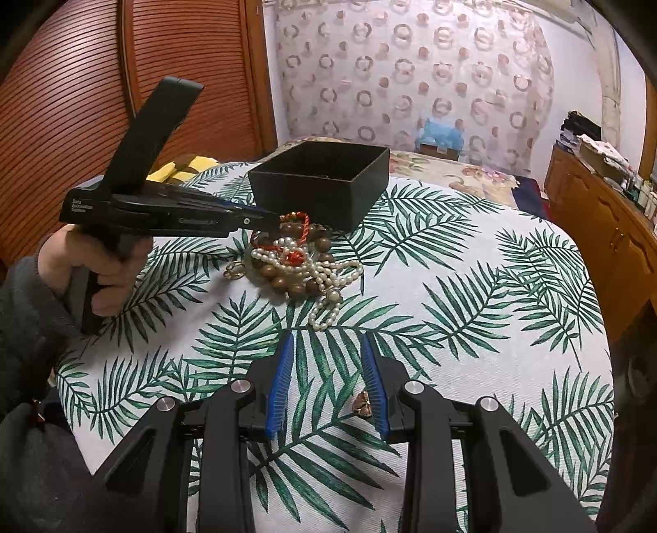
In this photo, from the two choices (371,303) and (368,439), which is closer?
(368,439)

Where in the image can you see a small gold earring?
(363, 404)

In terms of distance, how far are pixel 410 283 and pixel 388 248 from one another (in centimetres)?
4.8

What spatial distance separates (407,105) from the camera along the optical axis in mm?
1601

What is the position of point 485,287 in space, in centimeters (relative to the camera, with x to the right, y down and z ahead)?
(13.7, 0.9, 18.8)

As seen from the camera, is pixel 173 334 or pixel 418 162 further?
pixel 418 162

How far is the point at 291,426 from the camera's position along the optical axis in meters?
0.128

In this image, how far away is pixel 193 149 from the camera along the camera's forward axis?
90.9cm

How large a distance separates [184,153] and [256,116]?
54.2 centimetres

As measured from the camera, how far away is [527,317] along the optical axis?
161 millimetres

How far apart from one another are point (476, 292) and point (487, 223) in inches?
4.92

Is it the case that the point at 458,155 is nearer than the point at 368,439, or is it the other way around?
the point at 368,439

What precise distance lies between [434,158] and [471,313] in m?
1.298

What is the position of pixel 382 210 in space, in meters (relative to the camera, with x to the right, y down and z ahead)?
(0.064, -0.078, 0.283)

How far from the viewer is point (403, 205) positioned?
0.946 feet

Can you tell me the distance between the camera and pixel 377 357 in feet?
0.318

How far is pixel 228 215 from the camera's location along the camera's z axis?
14.9 centimetres

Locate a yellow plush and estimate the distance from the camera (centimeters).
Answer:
(180,170), 66.9 centimeters

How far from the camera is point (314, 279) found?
0.190 m
